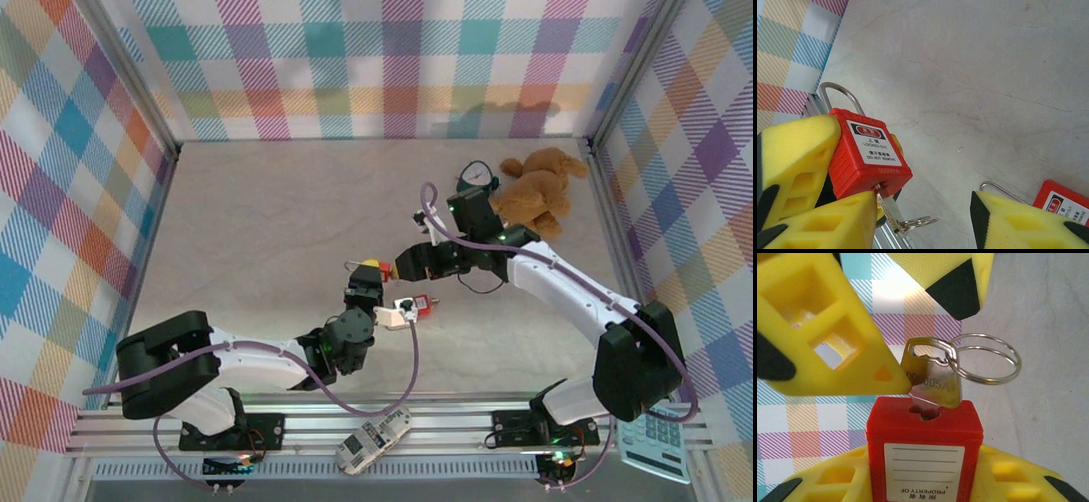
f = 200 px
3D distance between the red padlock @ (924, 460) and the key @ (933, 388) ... 0.024 m
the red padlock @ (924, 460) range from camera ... 0.068 m
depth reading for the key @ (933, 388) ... 0.068 m
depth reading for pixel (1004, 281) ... 0.349 m
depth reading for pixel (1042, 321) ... 0.258 m
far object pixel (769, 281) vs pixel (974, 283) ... Pixel (974, 283)
